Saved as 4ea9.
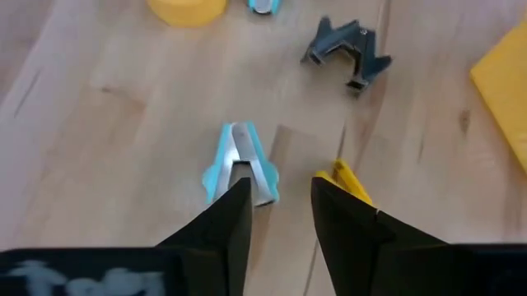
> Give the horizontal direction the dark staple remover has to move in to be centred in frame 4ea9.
left
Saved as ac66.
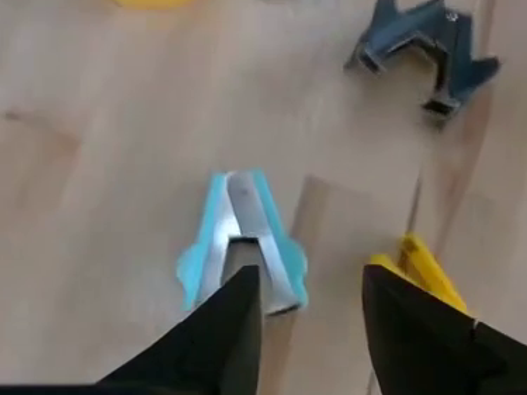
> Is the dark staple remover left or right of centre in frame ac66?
right
